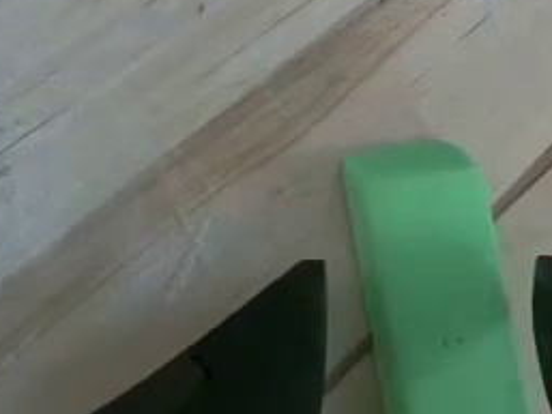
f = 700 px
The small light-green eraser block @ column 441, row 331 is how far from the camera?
99 mm.
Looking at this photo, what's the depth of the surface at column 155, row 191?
109 mm.
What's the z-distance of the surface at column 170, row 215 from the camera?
109 mm.
